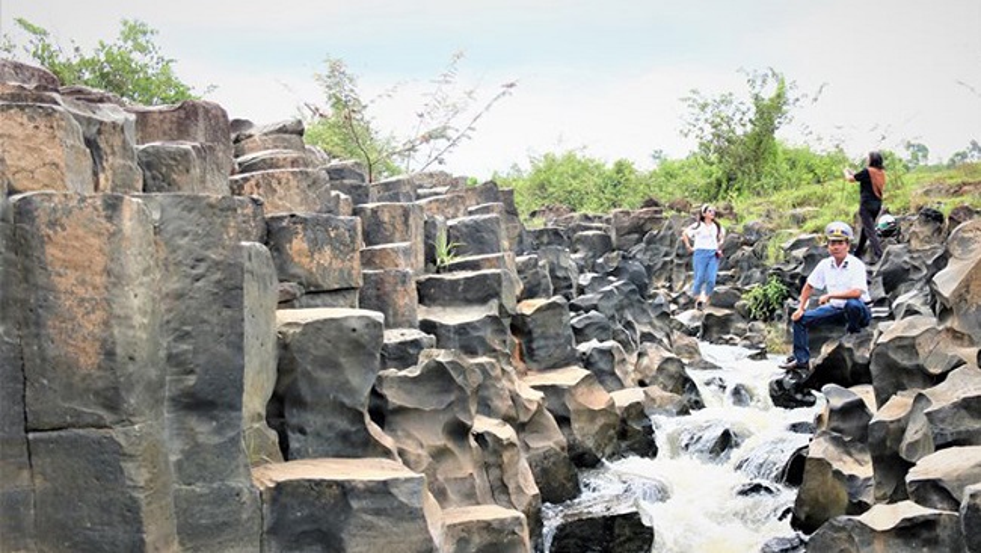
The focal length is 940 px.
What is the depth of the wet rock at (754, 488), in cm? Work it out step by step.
Edge pixels: (736, 491), (777, 489)
Physical span: about 36.7 cm
Apparent span = sqrt((777 - 736)^2 + (491 - 489)^2) = 41 px
Depth = focal length * physical span / apparent span = 940 * 36.7 / 41 = 841.4 cm
